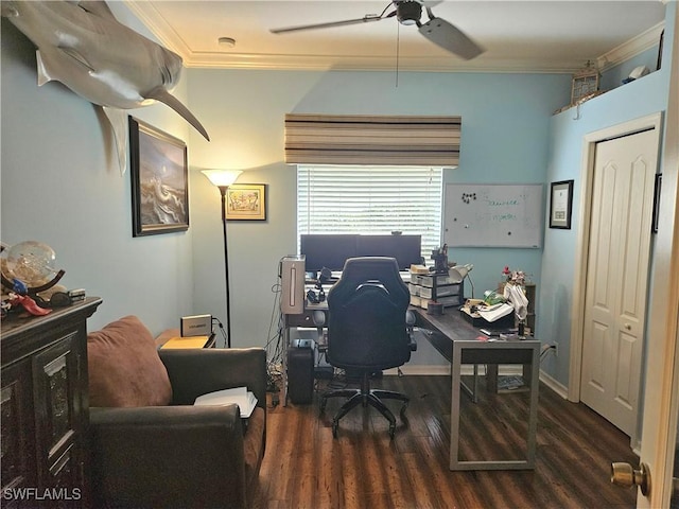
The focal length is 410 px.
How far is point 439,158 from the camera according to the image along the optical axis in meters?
3.55

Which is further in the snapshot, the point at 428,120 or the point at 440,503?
the point at 428,120

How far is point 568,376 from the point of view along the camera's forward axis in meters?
3.31

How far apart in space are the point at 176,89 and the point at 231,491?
2921mm

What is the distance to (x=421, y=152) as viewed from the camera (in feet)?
11.6

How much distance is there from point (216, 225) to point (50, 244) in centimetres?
195

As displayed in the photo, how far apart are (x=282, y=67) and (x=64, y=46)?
86.7 inches

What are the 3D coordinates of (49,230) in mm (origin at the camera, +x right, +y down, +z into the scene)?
(-1188, -98, 1691)

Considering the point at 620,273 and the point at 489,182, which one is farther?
the point at 489,182

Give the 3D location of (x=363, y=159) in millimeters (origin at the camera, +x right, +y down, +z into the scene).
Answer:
(205, -817, 3553)

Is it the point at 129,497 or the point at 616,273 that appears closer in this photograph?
the point at 129,497

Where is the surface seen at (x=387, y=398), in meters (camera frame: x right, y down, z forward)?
(0.36, 1.06, 3.06)

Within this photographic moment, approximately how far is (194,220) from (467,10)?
2611mm

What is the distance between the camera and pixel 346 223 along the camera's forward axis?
3746 millimetres

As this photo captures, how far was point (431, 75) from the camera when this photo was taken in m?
3.56

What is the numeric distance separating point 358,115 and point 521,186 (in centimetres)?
157

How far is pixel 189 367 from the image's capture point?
85.4 inches

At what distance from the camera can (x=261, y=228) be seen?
12.0ft

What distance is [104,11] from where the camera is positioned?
6.07 ft

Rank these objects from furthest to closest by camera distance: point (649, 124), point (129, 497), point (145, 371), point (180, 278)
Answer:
point (180, 278), point (649, 124), point (145, 371), point (129, 497)

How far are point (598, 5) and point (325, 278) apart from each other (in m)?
2.53

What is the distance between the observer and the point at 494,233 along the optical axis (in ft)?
12.1

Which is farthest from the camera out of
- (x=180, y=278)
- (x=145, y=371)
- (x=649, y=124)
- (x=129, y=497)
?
(x=180, y=278)
